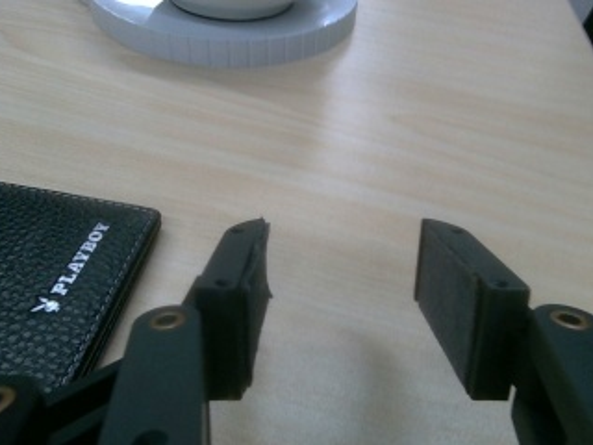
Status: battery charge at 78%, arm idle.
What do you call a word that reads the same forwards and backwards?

A word that reads the same in both directions is called a palindrome.

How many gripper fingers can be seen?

Two gripper fingers.

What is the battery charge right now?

The battery charge is at 78%.

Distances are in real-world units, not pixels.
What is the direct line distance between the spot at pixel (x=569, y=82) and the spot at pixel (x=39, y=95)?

It comes to 27.2 centimetres.

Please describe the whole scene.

A black gripper with its jaws open is over a light wooden table. A black leather-like item with white lettering lies on the left, and a round grey object with a ridged edge is partly visible at the top.

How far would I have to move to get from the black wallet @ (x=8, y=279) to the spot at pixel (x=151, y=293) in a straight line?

approx 3.8 centimetres

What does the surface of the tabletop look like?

It has a pale wood-grain pattern.

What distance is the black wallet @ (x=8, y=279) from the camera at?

The camera is 11.4 centimetres from the black wallet @ (x=8, y=279).

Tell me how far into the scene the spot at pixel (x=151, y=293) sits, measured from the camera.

It's roughly 12.5 centimetres from the lens.

